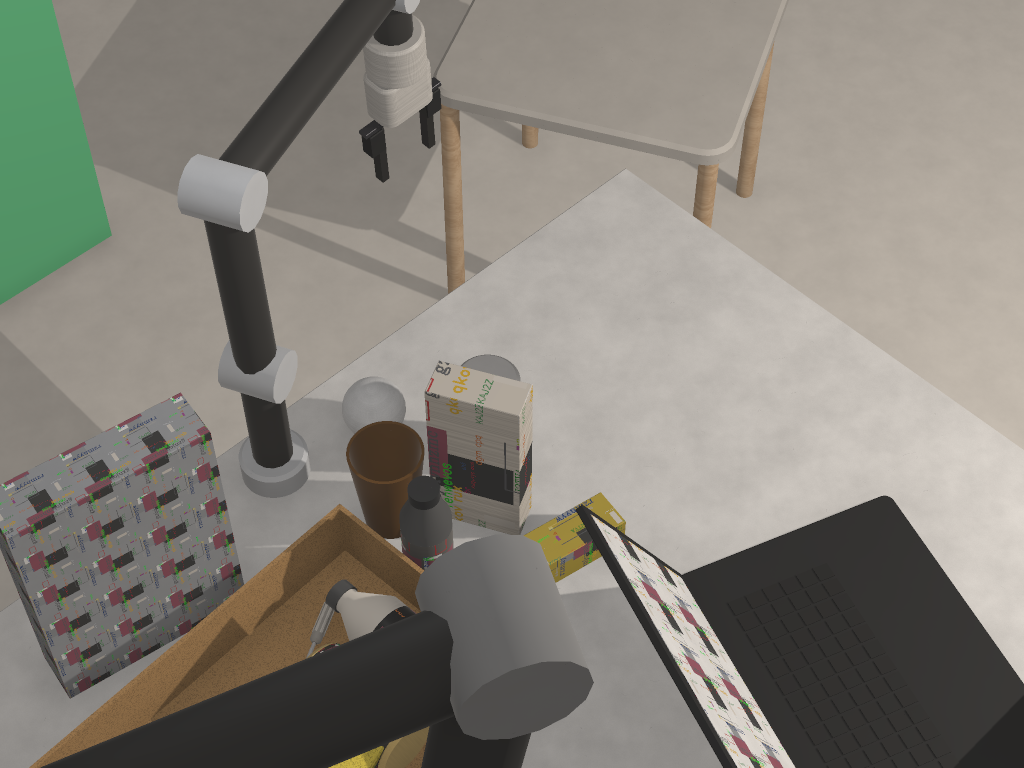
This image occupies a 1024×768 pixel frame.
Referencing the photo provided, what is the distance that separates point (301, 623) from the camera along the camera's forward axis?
175.5 centimetres

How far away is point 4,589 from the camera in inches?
100.86

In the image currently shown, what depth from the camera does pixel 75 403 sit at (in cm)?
277.0

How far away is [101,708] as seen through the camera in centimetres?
161.7

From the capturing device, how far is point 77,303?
9.501 ft

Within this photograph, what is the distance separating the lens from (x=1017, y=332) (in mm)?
2854

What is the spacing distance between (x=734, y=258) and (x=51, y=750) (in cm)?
93.1

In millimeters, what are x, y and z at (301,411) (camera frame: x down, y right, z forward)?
(29, -224, 1920)

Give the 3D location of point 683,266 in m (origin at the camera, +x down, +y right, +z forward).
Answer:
(-0.133, 0.195, 2.048)

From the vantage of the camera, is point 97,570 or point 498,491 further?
point 498,491

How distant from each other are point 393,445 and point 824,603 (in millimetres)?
450

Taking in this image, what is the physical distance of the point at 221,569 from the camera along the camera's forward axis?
171.3cm

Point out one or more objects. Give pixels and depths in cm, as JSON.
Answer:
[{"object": "screwdriver", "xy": [321, 626], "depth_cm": 173.9}, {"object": "box", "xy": [481, 445], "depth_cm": 171.8}]

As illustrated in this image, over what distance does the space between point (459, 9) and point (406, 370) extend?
5.069ft

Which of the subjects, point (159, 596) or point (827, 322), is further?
point (827, 322)

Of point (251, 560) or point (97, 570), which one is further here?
point (251, 560)

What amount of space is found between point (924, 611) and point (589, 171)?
1.475 metres

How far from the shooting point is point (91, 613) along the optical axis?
1.635m
